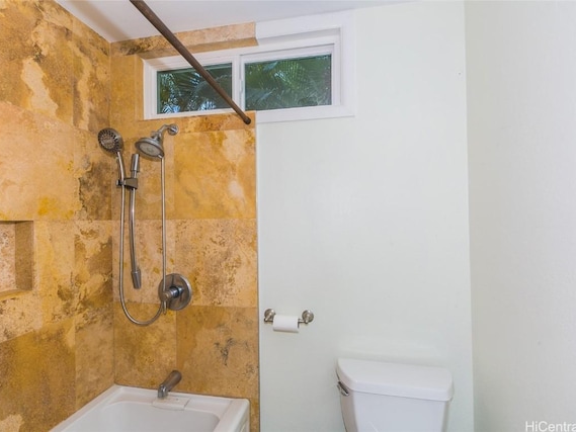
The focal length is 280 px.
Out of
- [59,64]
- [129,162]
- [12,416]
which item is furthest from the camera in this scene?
[129,162]

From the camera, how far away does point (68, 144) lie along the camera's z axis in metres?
1.33

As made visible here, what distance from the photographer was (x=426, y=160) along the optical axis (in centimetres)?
133

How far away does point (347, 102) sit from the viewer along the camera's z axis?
139 centimetres

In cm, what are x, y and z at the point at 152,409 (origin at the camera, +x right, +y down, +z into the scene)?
(-72, 102, 146)

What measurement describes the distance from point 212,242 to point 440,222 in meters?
1.14

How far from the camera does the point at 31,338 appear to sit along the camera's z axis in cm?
116

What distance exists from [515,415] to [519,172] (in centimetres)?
83

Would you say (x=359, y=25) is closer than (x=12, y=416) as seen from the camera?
No

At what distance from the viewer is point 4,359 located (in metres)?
1.06

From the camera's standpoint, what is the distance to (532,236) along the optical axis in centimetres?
87

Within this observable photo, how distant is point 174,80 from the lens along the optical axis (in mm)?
1648

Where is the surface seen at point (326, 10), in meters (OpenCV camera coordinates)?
(0.19, -1.03, 1.39)

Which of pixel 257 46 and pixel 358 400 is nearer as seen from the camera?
pixel 358 400

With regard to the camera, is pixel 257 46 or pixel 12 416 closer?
pixel 12 416

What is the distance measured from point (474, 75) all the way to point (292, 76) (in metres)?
0.87

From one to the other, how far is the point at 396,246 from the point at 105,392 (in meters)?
1.74

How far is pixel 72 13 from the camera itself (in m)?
1.36

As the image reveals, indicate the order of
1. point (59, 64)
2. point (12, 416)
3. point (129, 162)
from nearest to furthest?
point (12, 416), point (59, 64), point (129, 162)

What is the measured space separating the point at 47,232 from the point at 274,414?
1.40m

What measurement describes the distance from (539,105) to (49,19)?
77.5 inches

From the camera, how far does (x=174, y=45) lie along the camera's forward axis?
916 millimetres

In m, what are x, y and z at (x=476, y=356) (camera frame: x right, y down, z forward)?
(0.85, 0.63, 1.27)
